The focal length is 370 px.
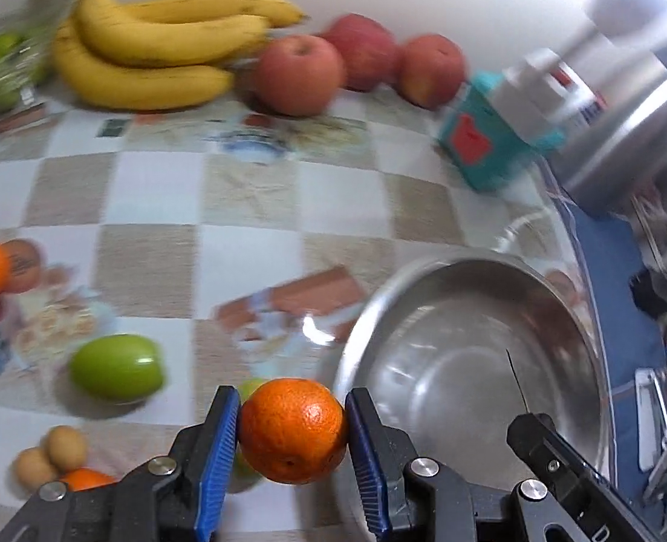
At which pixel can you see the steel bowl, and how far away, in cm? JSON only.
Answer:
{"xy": [548, 308], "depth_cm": 26.1}

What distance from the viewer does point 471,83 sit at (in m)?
0.273

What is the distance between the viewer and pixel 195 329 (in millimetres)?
202

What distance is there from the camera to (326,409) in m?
0.107

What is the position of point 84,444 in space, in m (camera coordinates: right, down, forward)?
(-0.127, 0.089, 0.145)

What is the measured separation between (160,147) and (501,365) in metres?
0.301

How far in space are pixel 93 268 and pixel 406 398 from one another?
0.703ft

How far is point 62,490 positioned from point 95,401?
142 millimetres

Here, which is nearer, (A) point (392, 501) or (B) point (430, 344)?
(A) point (392, 501)

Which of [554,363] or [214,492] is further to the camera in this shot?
[554,363]

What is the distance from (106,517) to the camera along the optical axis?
0.171 ft

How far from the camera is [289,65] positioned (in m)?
0.251

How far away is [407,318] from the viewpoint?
237mm

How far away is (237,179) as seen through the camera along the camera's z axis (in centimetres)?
25.0

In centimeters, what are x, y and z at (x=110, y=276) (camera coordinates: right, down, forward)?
(-13.6, 0.2, 19.9)

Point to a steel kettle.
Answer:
[645, 115]

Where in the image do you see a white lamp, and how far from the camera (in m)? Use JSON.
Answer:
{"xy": [494, 139], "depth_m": 0.277}

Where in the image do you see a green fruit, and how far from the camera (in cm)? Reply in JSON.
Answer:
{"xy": [116, 369], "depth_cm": 15.3}

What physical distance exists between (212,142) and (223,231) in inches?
3.15

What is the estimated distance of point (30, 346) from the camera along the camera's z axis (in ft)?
0.545

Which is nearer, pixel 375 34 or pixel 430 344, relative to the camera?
pixel 430 344
